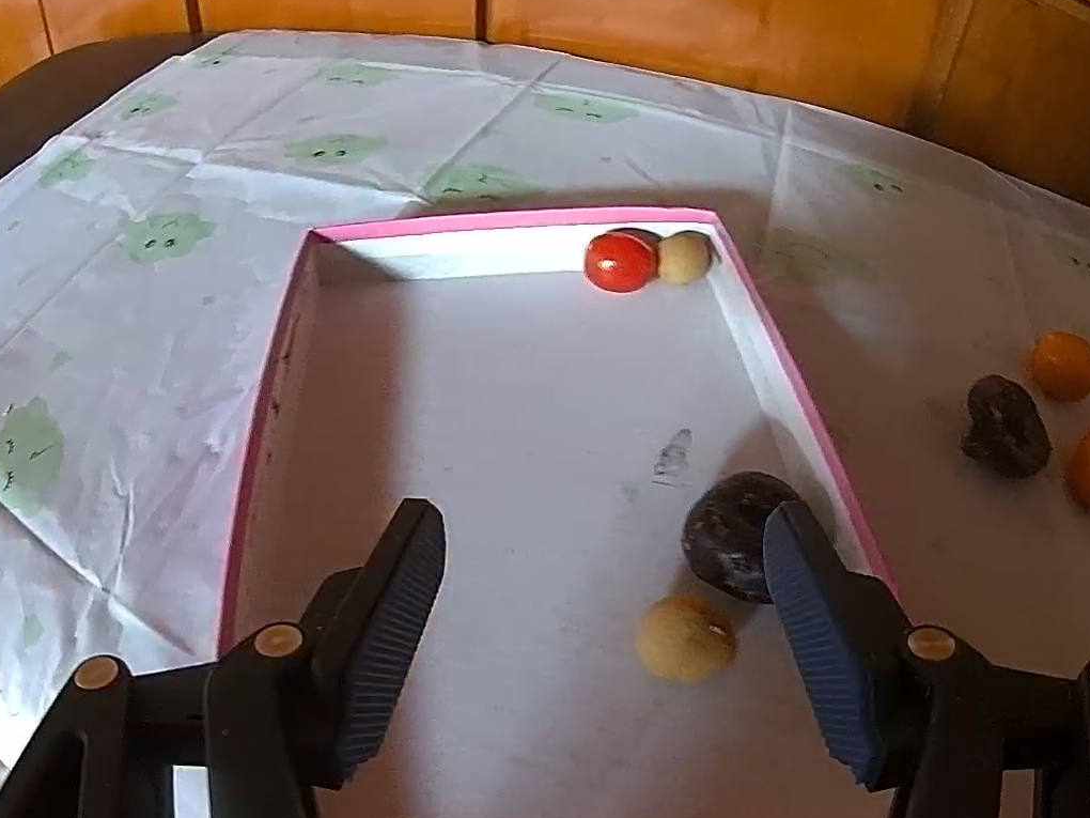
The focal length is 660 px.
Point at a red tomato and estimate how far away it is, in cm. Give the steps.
Pixel: (621, 260)
Edges: (585, 261), (656, 261)
Size in the image = 656 - 585 = 71 px
Real size ≈ 3.1 cm
Distance = focal length * real size / size in the image = 660 * 3.1 / 71 = 28.8 cm
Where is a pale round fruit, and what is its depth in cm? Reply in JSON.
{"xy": [687, 641], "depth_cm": 15.9}
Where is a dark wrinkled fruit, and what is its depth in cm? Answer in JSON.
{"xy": [1008, 438], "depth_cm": 22.0}
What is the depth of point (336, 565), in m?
0.186
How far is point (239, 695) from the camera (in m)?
0.059
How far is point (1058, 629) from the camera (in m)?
0.186
